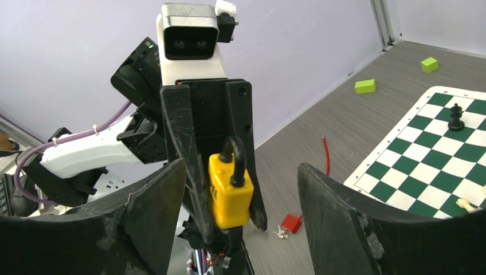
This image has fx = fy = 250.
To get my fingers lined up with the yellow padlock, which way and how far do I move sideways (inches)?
left: 0.2
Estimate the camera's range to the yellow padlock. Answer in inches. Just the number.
6.7
